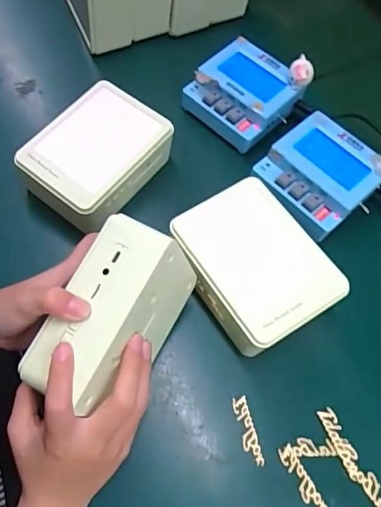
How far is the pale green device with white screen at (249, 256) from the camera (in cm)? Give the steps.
Edge pixels: (213, 195), (301, 328)
True size ≈ 14.8 cm
Size in pixels = √((301 − 213)² + (328 − 195)²) = 159 px
Focal length ≈ 430 px
Distance from the camera = focal length × true size ÷ size in pixels = 430 × 14.8 ÷ 159 = 40.0 cm
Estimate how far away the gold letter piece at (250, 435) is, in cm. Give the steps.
Edge pixels: (240, 396), (260, 467)
True size ≈ 6.4 cm
Size in pixels = √((260 − 240)² + (467 − 396)²) = 74 px
Distance from the camera = focal length × true size ÷ size in pixels = 430 × 6.4 ÷ 74 = 37.2 cm
